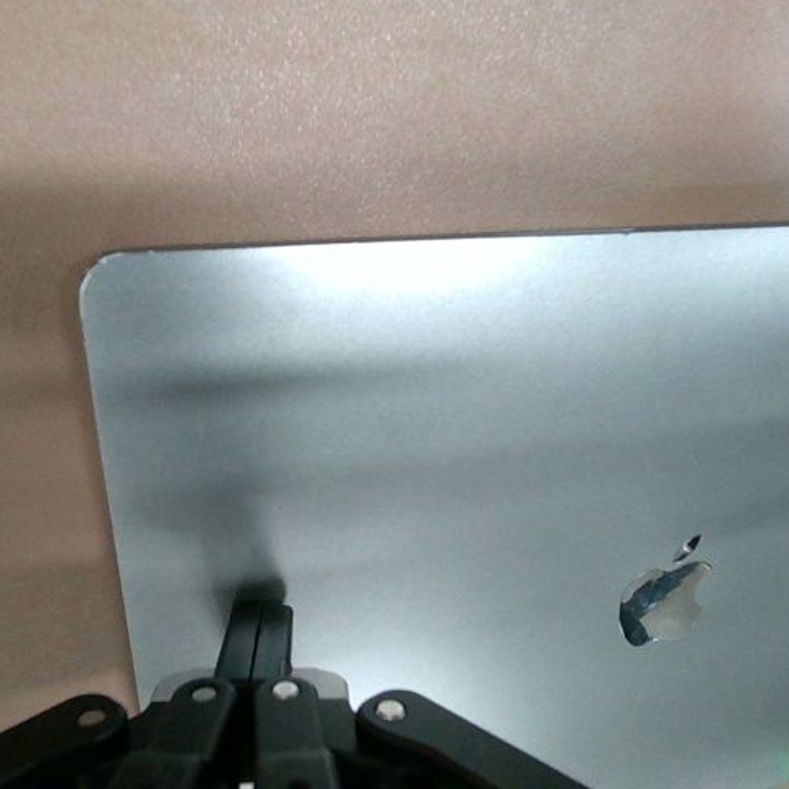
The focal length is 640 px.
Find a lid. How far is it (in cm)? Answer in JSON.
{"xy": [462, 428], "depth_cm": 16.0}
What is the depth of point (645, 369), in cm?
16.6
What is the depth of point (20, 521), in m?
0.146
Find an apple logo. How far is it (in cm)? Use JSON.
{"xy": [668, 600], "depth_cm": 20.2}
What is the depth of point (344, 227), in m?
0.139
